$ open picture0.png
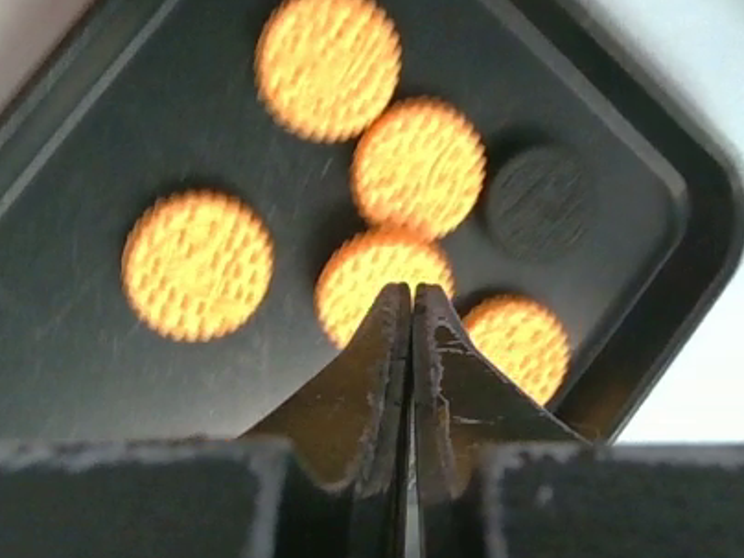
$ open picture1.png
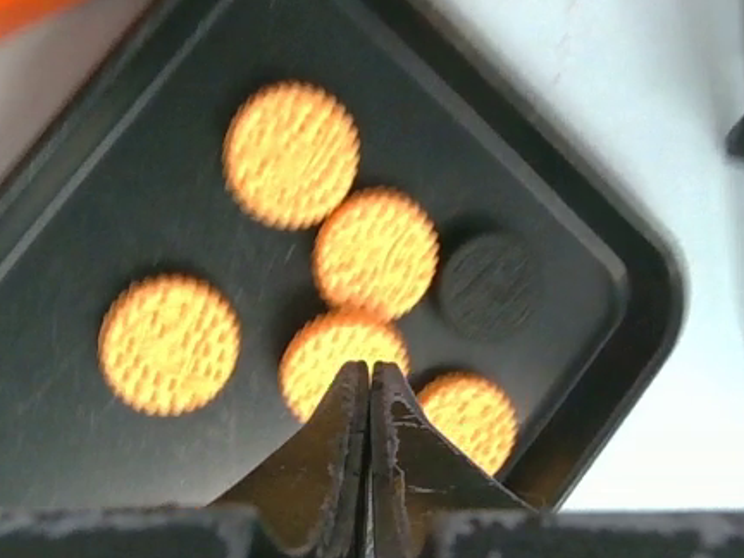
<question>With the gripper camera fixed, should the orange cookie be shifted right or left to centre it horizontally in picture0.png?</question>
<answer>Right.</answer>
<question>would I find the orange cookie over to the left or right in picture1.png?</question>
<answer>Left.</answer>
